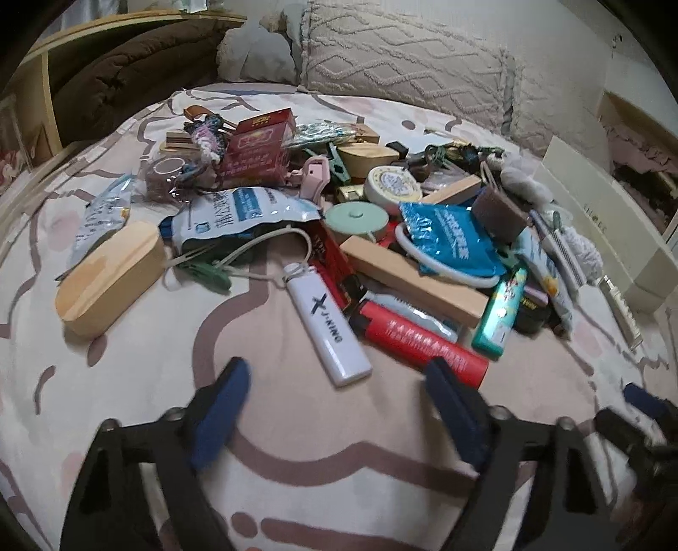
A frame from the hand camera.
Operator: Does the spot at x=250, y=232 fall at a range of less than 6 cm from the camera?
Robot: No
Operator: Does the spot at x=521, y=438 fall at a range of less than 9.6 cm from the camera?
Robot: Yes
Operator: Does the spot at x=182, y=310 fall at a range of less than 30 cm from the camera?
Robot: Yes
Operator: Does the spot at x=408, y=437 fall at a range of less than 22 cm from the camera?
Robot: Yes
